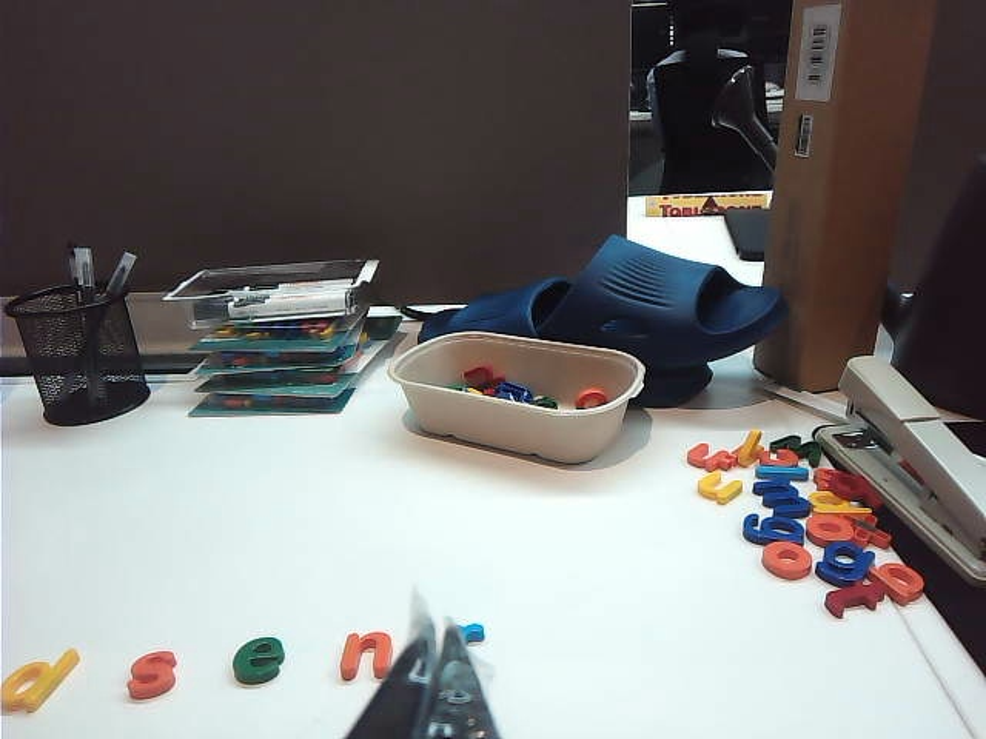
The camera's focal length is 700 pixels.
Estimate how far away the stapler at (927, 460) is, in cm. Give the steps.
Real span ≈ 5.4 cm
Edge pixels: (887, 506), (953, 432)
Span in the image = √((953 − 887)² + (506 − 432)²) = 99 px
Depth = focal length × real span ÷ span in the image = 700 × 5.4 ÷ 99 = 38.2 cm
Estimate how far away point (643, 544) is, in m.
0.397
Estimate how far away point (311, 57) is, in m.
0.664
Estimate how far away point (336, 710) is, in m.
0.304
